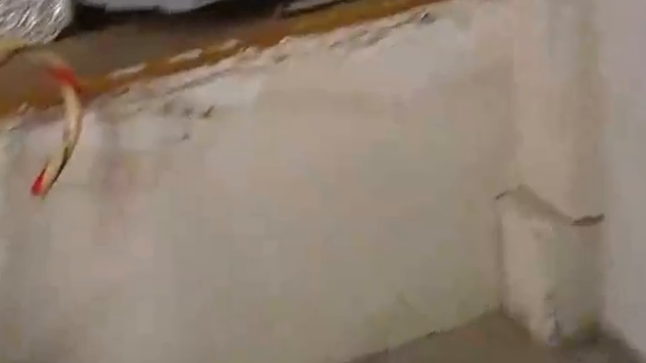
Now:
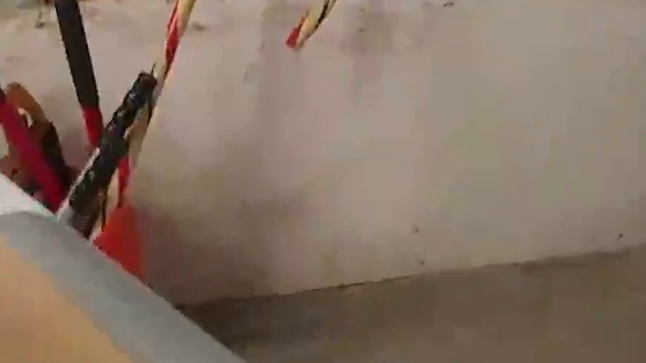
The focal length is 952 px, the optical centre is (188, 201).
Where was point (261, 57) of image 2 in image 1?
[5, 209]
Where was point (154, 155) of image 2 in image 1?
out of view
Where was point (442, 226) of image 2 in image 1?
[208, 355]
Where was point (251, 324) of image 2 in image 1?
out of view
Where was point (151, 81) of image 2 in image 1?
out of view
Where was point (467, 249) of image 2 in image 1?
out of view
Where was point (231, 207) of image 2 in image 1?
out of view
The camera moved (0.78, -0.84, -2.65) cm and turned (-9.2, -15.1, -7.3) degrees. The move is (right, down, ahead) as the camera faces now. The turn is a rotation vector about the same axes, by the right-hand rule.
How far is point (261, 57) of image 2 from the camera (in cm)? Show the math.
Same point in image 1: (5, 209)
Lens distortion: small
With the camera's turn undone = (5, 209) rotated by (9.2, 15.1, 7.3) degrees = (268, 48)
Shift in y = 48 - 57 = -9 px, too small to triangulate
Estimated depth ≈ 141.8 cm
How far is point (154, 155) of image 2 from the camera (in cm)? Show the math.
Same point in image 1: out of view, so can't triangulate
Estimated depth ≈ 151.7 cm
